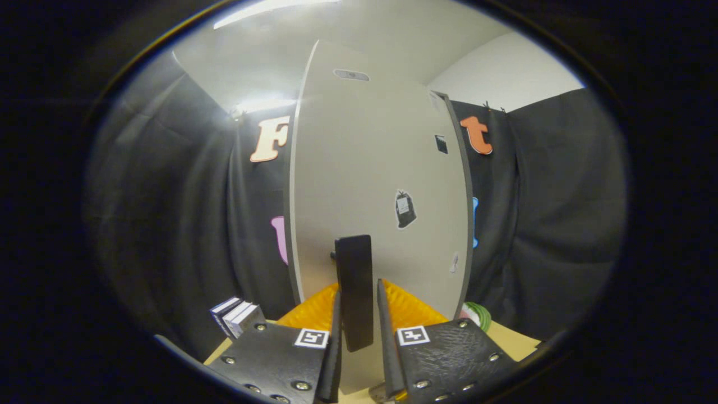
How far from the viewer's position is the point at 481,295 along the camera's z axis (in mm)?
811

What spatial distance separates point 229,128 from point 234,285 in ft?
3.434

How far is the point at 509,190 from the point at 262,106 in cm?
165.2

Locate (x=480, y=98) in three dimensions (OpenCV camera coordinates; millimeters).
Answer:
(964, -1059, 1022)

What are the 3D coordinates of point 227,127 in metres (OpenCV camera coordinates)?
(-0.843, -0.576, 0.783)

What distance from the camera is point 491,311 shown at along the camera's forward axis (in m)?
0.761

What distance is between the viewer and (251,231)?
2.522 feet

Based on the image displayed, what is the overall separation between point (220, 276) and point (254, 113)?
111.7 centimetres

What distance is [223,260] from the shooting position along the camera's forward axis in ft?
2.256

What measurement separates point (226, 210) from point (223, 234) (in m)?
0.148

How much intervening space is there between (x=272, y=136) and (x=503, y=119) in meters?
1.435

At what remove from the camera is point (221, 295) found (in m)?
0.620

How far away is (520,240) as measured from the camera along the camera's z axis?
75.7 centimetres

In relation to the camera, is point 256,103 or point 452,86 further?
point 452,86

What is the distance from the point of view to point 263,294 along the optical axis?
0.740m

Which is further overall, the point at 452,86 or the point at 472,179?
the point at 452,86

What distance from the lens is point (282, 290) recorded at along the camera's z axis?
29.92 inches

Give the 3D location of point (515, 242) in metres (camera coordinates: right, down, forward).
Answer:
(0.877, 0.218, 0.786)

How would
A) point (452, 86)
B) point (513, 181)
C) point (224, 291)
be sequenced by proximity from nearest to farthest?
point (224, 291) → point (513, 181) → point (452, 86)

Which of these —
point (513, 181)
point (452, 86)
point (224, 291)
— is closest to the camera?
point (224, 291)

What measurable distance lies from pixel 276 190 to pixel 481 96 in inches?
67.62

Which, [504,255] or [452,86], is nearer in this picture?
[504,255]

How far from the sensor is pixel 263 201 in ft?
2.640
